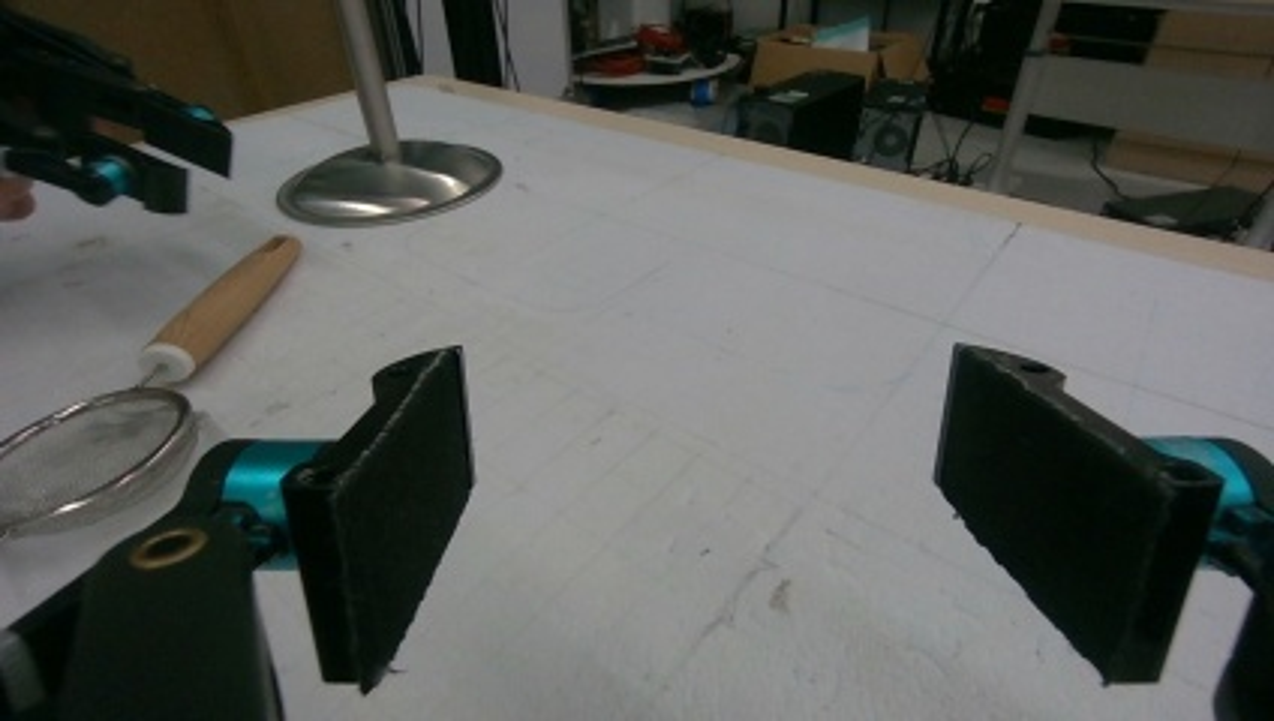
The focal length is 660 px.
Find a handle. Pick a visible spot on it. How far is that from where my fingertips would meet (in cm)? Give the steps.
Where the fingertips would meet: at (688, 397), depth ≈ 11.2 cm
Handle: at (187, 340), depth ≈ 26.5 cm
Forward = object depth − fingertip depth = 26.5 − 11.2 = 15.3 cm
Right of the fingertips ≈ -19.3 cm
Down from the fingertips ≈ -1.4 cm
Distance = √(forward² + right² + down²) = √(15.3² + (-19.3)² + (-1.4)²) = 24.7 cm
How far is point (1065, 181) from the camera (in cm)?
217.0
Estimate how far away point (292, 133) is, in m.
0.55
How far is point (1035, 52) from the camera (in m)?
1.64
